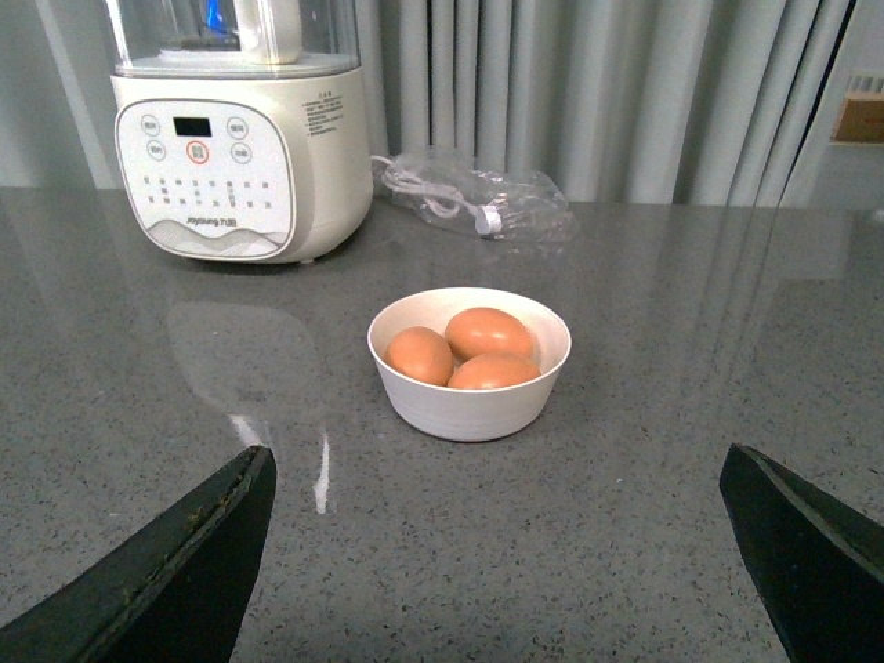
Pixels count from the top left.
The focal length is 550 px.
which way to nudge the arm for the egg at pixel (419, 352), left or right Answer: Left
From the tips of the fingers, how far is it to the white bowl at pixel (462, 415)? Roughly is fine. Answer: 0.19 metres
How far forward until the jaws are level with the egg at pixel (419, 352)? Roughly is fine. Answer: 0.19 metres
